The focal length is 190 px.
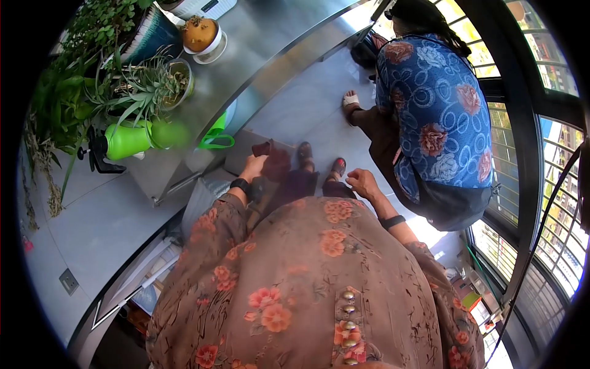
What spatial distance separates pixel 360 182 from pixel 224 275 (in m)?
0.41

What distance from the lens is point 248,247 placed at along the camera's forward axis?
8.88 inches

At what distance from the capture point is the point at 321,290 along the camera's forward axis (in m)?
0.18

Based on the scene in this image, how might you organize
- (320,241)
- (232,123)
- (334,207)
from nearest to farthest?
(320,241) → (334,207) → (232,123)

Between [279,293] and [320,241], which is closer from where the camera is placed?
[279,293]

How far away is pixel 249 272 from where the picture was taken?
184mm

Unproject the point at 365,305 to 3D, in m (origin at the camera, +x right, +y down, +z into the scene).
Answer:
(0.063, 0.123, 0.162)

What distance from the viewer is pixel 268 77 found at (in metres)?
0.76

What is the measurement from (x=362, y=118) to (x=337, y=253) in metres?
0.78

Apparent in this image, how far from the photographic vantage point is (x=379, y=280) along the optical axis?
0.620 feet

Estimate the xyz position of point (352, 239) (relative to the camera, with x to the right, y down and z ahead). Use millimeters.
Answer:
(68, 74, 257)

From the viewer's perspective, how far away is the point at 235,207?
1.367 ft

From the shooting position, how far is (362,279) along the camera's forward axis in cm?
19.4

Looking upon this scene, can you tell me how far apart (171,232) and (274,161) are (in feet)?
3.57

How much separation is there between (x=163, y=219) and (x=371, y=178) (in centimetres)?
104.0

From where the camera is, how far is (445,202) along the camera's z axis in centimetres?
41.2

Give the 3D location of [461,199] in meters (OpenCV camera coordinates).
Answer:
(0.420, 0.034, 0.376)

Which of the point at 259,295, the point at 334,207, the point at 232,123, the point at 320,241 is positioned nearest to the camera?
the point at 259,295

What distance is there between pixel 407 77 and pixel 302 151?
2.911 ft

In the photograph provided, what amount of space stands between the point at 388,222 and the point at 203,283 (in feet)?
1.35

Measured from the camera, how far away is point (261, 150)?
0.62 meters
